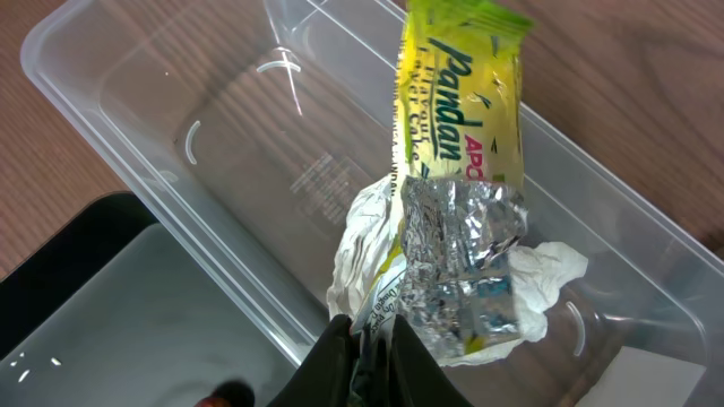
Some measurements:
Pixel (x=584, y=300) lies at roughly 22cm from the camera.
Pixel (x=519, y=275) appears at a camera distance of 20cm.
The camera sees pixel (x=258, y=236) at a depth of 23cm.
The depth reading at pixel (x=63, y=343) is 21cm.
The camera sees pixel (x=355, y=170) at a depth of 24cm.
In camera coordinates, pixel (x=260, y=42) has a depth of 26cm.
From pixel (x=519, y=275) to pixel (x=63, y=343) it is 27cm.
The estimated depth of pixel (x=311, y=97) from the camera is 26cm.
